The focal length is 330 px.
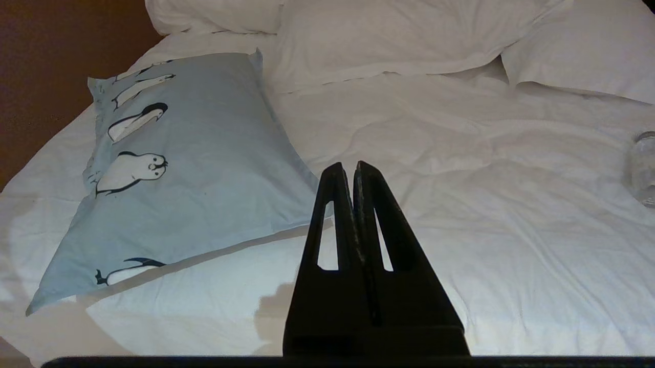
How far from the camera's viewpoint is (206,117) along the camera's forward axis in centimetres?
49.7

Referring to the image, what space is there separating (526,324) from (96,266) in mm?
564

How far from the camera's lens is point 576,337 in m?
0.442

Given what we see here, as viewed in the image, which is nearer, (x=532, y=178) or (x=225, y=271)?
(x=225, y=271)

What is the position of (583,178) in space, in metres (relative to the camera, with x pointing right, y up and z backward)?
(0.481, 0.015, -0.617)

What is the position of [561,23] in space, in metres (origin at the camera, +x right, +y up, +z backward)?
(0.575, 0.402, -0.807)

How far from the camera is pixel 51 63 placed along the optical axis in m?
1.519

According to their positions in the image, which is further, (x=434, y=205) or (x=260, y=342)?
(x=434, y=205)

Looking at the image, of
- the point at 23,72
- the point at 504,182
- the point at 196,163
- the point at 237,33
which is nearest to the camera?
the point at 196,163

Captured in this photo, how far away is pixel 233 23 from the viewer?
1.090 meters

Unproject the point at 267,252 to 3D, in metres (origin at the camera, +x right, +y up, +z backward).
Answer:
(-0.094, -0.103, -0.508)

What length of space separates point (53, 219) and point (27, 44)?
136.9cm

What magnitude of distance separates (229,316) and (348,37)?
73.6 centimetres

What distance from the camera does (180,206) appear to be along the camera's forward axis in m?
0.421

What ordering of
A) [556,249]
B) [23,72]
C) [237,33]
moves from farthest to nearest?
1. [23,72]
2. [237,33]
3. [556,249]

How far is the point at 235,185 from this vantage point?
43.5cm

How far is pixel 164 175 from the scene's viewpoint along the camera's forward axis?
0.437 m

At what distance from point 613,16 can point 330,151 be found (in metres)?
0.785

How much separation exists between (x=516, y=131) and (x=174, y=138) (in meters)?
0.685

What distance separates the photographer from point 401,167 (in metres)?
0.643

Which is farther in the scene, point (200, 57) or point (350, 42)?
point (350, 42)

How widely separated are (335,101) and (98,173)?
0.528m

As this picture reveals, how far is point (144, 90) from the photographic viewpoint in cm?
56.8
